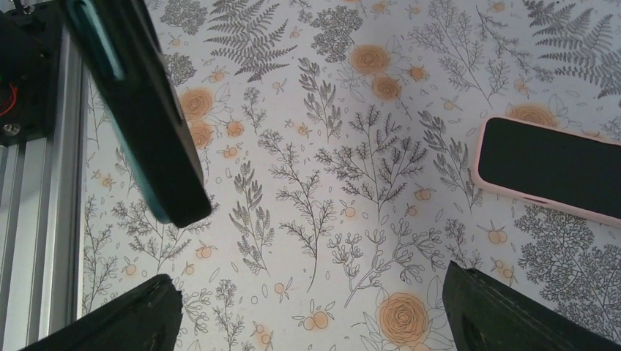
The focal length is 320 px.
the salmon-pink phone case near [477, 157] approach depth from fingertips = 7.6 inches.
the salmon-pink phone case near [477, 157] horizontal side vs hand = Right.
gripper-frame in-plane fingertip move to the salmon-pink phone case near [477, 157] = Right by 5.5 inches, then down by 1.2 inches.
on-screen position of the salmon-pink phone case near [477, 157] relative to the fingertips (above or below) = Above.
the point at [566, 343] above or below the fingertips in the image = Below.
